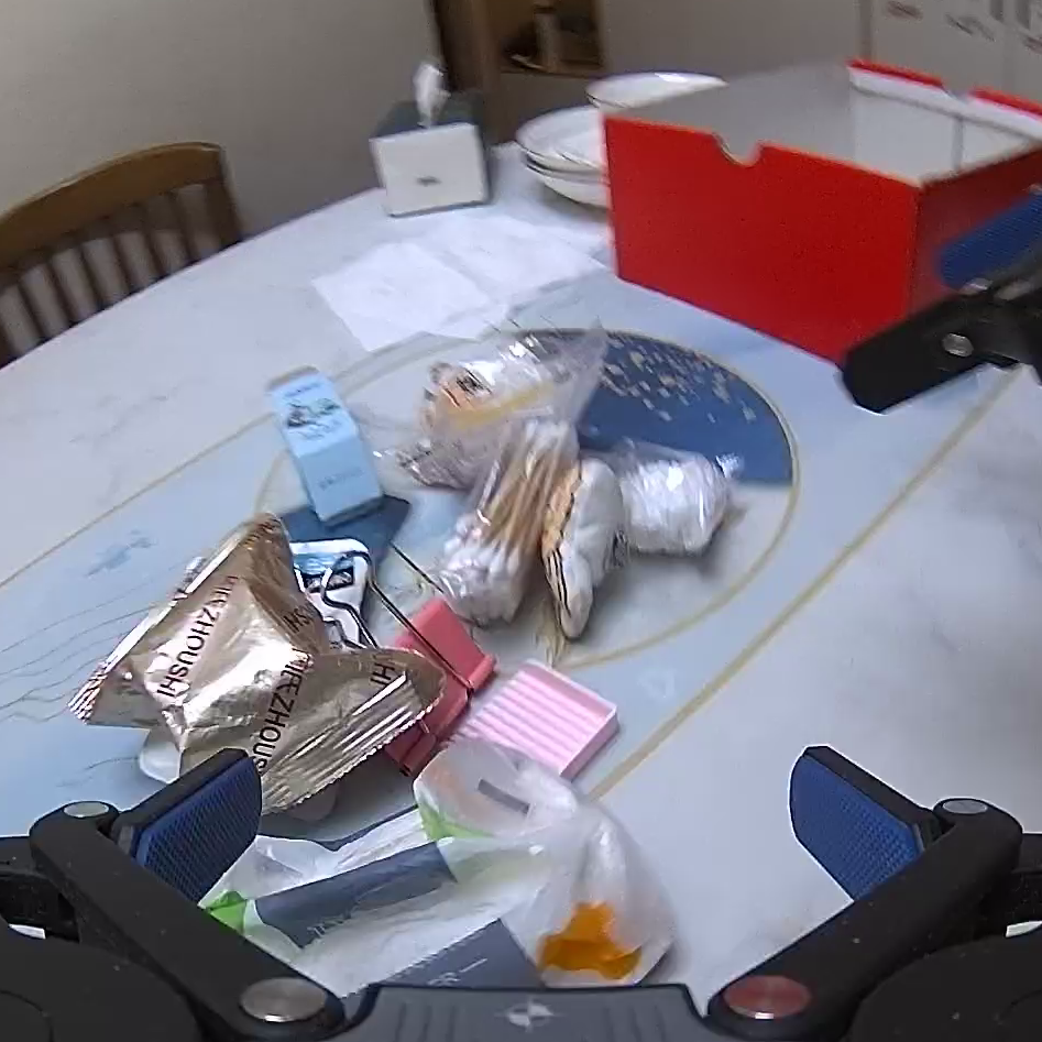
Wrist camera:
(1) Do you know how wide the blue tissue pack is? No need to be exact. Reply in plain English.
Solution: Maybe 3 cm.
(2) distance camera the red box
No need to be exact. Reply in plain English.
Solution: The camera is 35 cm from the red box.
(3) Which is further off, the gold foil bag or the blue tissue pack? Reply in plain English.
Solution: The blue tissue pack is the more distant one.
